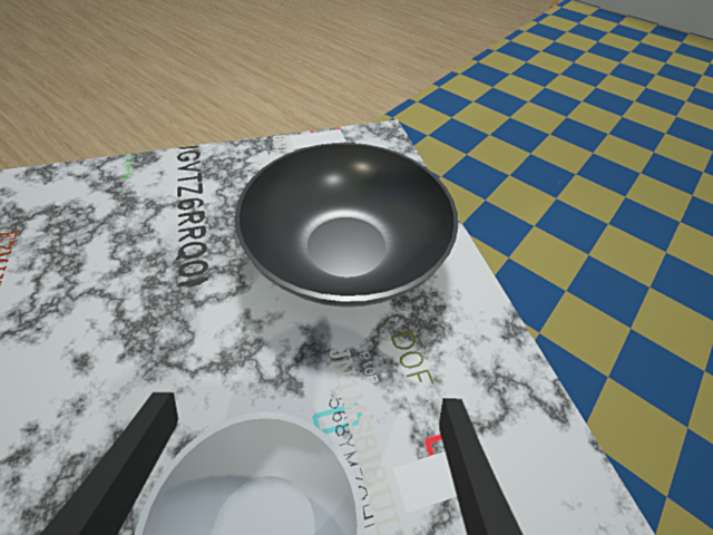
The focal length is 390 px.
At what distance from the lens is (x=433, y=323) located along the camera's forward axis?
0.874 ft

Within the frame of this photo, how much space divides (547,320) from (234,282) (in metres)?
0.23

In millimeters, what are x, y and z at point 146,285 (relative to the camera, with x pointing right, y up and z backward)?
(-150, -13, -276)

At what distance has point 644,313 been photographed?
0.28 m

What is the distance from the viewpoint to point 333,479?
0.616 ft

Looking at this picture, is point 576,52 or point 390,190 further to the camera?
point 576,52

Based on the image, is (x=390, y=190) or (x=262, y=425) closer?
(x=262, y=425)

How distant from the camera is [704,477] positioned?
21.4cm

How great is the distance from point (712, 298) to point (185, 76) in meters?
2.20

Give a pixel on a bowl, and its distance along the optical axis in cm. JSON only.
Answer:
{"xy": [256, 483], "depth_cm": 20.0}

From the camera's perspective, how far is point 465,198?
1.138 feet

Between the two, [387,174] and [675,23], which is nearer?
[387,174]

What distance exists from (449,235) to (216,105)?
1.80m

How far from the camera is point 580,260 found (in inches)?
12.11

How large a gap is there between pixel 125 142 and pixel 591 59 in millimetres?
1651

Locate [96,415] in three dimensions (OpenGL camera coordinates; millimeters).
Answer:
(-149, -85, -221)

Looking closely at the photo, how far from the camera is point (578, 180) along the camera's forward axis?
14.56 inches

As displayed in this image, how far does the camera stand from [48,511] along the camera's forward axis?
0.631 ft
